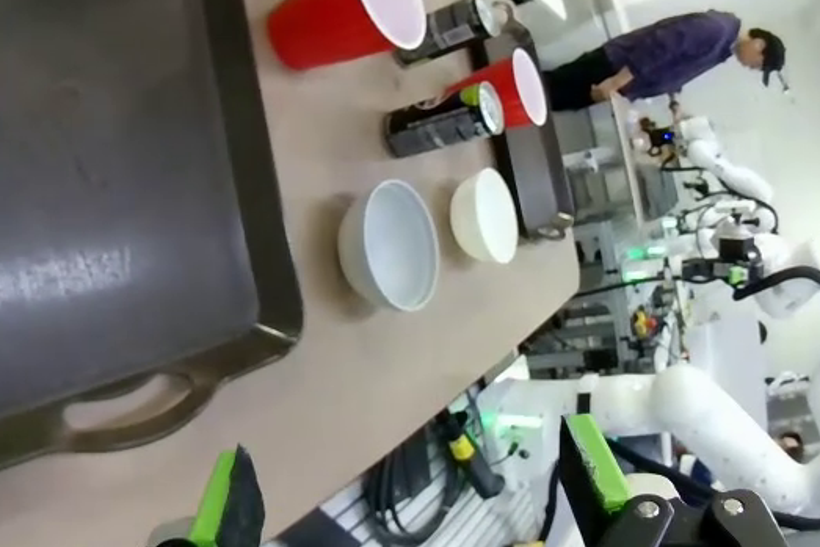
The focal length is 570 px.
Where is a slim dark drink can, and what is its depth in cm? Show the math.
Location: (471, 113)
Endpoints: (385, 134), (501, 105)
Size in the image = √((501 − 385)² + (134 − 105)²) = 120 px
Physical size ≈ 11.9 cm
Depth = focal length × physical size / size in the image = 570 × 11.9 / 120 = 56.5 cm
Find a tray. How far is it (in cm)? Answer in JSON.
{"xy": [88, 245], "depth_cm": 28.8}
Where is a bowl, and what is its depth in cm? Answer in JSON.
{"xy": [388, 239], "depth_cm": 52.1}
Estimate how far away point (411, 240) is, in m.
0.525
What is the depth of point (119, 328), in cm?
29.6
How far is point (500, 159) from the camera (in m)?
0.833
